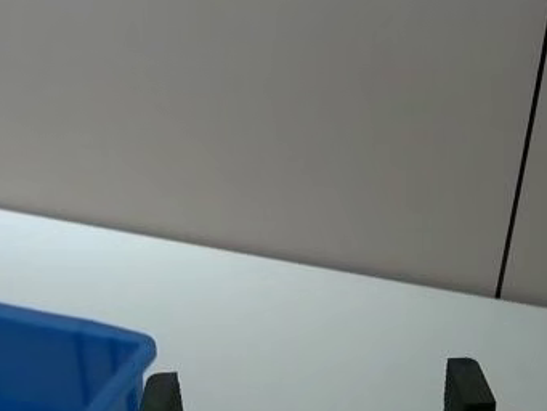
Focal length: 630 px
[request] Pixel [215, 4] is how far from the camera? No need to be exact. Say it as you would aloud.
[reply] fifty-six centimetres
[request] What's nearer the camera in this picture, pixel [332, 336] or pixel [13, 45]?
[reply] pixel [332, 336]
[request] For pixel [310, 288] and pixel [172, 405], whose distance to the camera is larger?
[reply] pixel [310, 288]
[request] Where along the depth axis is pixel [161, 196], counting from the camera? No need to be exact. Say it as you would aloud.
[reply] sixty-five centimetres
